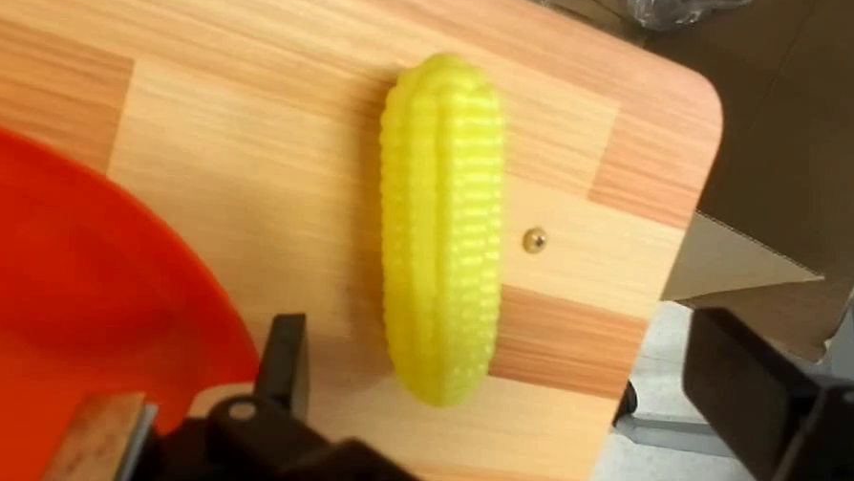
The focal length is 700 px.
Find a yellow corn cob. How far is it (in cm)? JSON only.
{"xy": [442, 121], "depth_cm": 16.7}
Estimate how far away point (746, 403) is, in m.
0.14
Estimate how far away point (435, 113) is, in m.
0.17
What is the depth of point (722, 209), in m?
0.65
